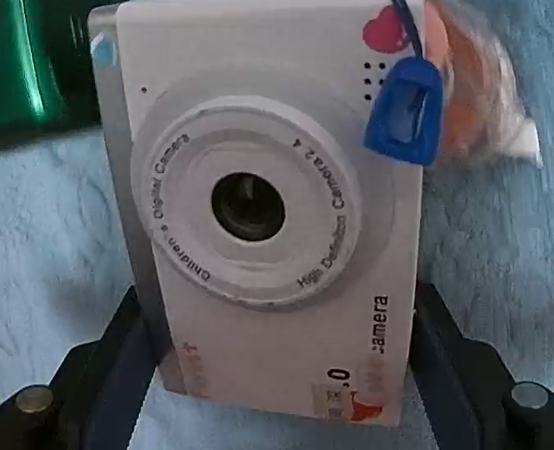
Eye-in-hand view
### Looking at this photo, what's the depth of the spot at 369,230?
7.8 cm

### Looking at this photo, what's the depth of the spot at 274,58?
6.7 cm

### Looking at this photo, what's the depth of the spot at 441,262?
10.9 cm

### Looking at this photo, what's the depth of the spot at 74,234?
12.5 cm

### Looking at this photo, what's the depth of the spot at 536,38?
9.0 cm

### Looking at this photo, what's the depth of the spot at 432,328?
9.3 cm

